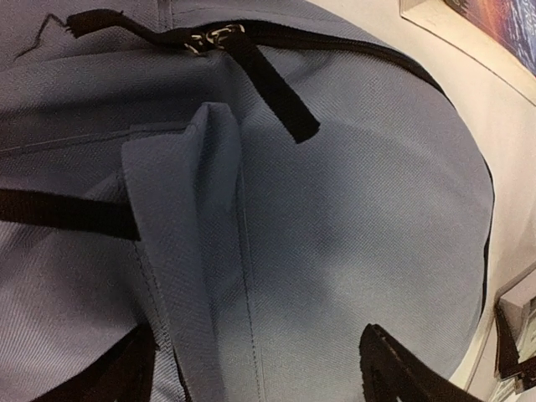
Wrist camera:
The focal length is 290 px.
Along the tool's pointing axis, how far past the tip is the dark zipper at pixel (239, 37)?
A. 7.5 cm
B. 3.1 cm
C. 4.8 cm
C
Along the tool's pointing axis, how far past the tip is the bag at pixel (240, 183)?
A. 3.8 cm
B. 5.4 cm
A
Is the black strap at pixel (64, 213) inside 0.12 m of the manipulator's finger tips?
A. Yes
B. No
A
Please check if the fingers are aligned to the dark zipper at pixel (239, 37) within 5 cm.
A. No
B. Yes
A
